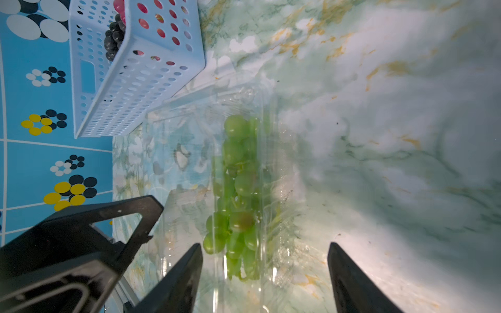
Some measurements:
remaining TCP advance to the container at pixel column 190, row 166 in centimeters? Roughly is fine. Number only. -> 14
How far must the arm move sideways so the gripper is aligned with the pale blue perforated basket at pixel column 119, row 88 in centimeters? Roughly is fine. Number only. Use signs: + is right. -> -18
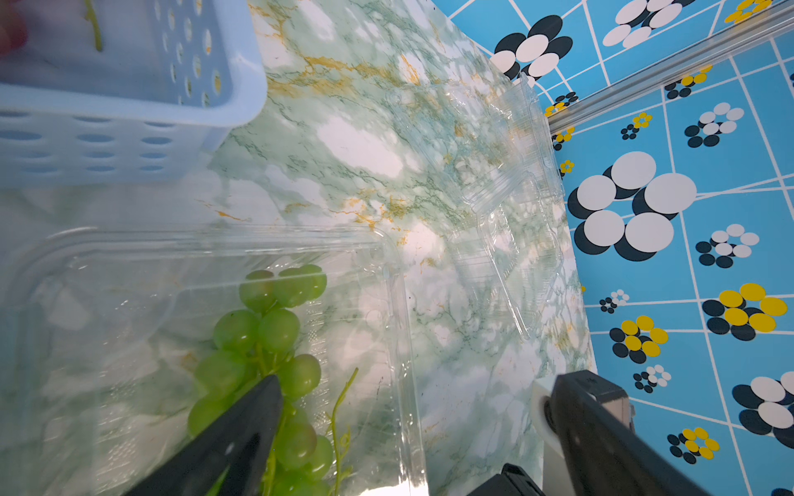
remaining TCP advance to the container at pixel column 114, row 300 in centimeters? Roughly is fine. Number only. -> 3
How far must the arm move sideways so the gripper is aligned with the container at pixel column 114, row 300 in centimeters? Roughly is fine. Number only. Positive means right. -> -13
